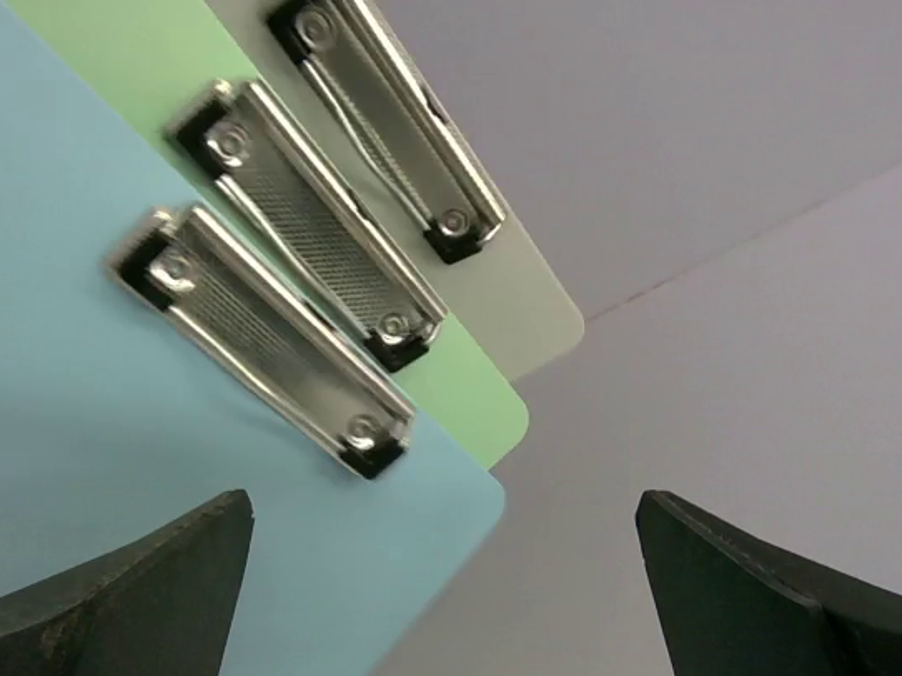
> By how much should the gripper move forward to bring its tips level with the green clipboard at [182, 54], in inches? No need to be exact. Leave out the unit.
3
> Must the jaws be moved left so they line up with the green clipboard at [182, 54]? Yes or no?
Yes
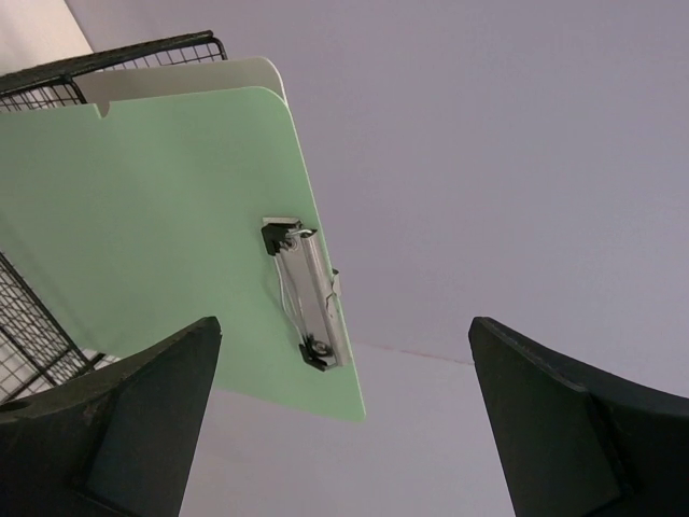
> By how much should the gripper move forward to bring its tips level with the green board at [135, 209], in inches? No need to be exact. Leave out the unit.
4
> Must the jaws be moved left so they line up with the green board at [135, 209]? Yes or no?
Yes
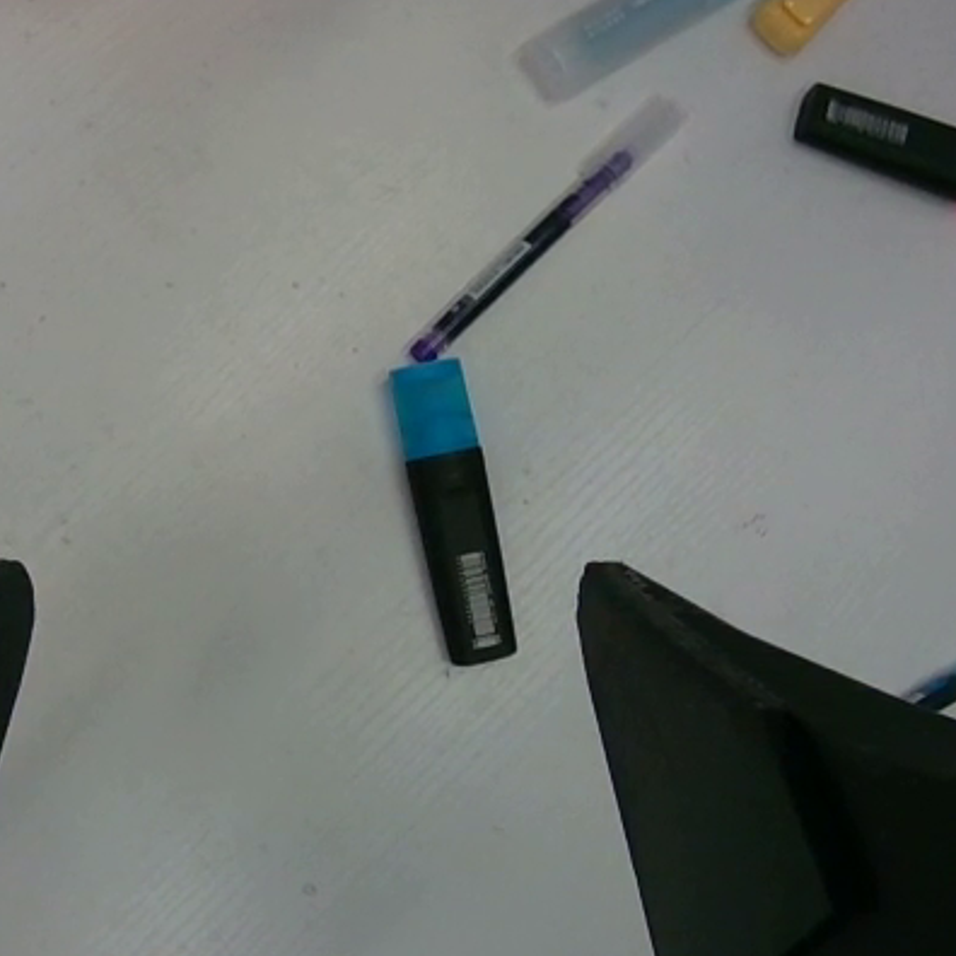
> By how much should the gripper move forward to bring its tips level with the purple pen at [650, 129], in inches? No need to be exact. Leave out the unit.
10
> Must the jaws be moved left so they line up with the blue cap at [430, 394]? Yes or no?
No
